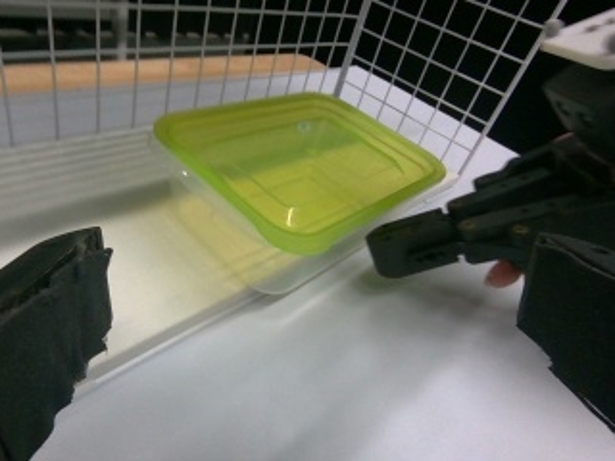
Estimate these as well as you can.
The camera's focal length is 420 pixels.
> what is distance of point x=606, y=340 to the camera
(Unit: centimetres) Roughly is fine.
Point x=606, y=340 sits about 8cm away.
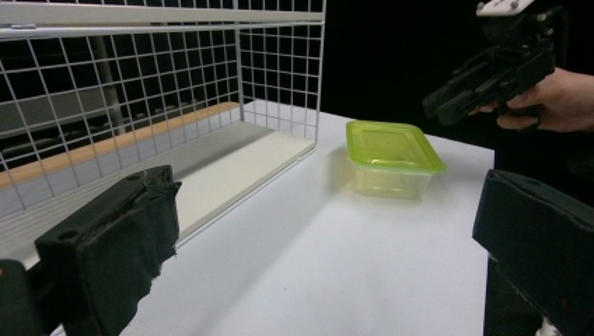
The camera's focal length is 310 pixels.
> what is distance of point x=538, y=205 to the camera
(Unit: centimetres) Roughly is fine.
Point x=538, y=205 sits about 7cm away.
